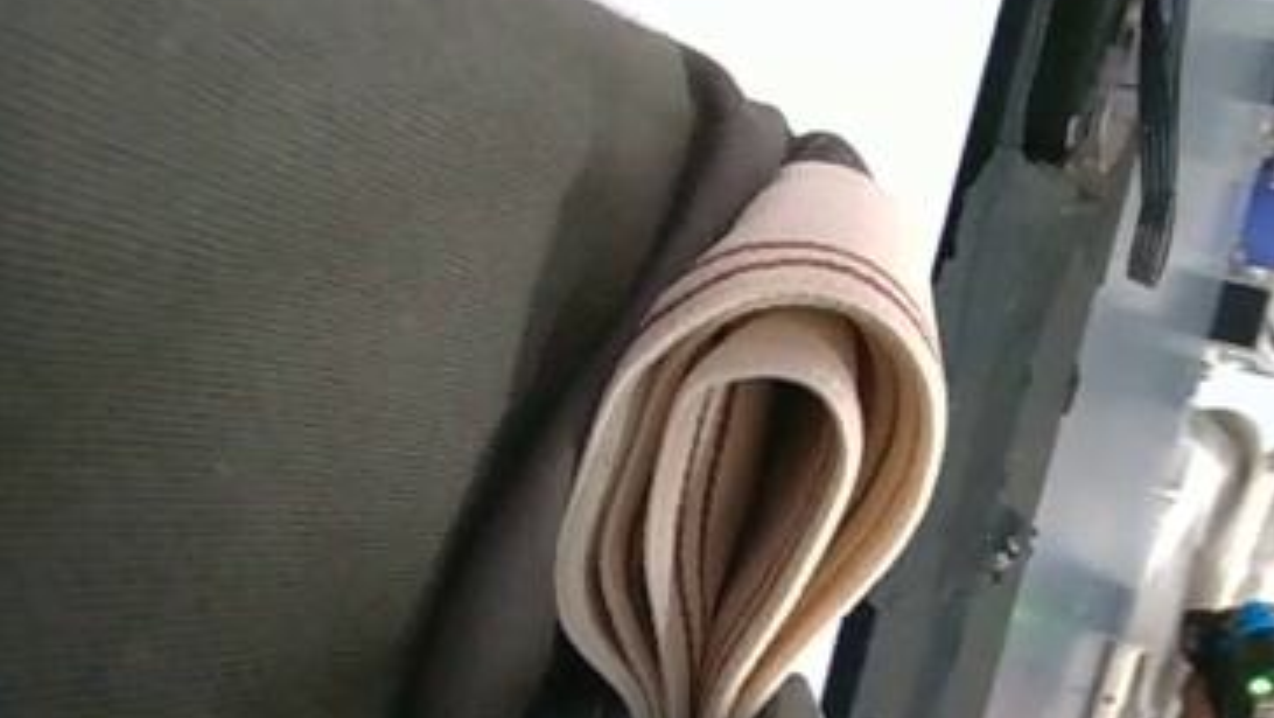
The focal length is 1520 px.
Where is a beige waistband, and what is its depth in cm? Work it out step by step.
Pixel: (757, 453)
Edges: (554, 556), (817, 640)
Apparent size = √((817 − 554)² + (640 − 556)²) = 276 px
Physical size ≈ 2.2 cm
Depth = focal length × physical size ÷ apparent size = 1520 × 2.2 ÷ 276 = 12.1 cm
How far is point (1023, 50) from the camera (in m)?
0.28
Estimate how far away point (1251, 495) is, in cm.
108.0
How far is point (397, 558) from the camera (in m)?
0.11
